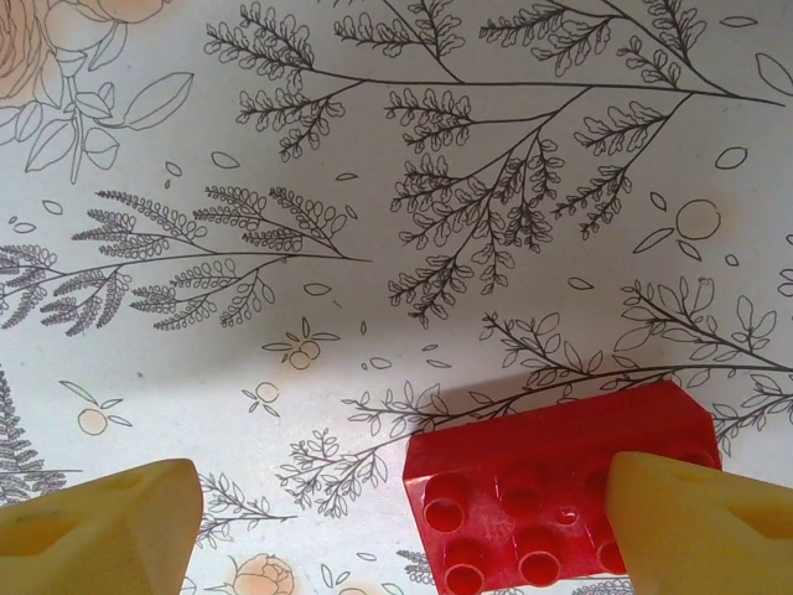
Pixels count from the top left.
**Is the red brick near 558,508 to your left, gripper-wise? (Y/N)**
N

